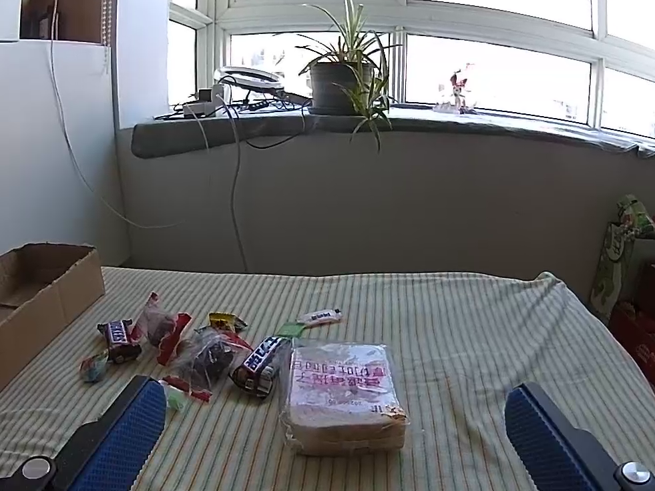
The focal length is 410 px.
To grasp the big wrapped pack, what opening width is needed?
Answer: I'd put it at 7.9 centimetres.
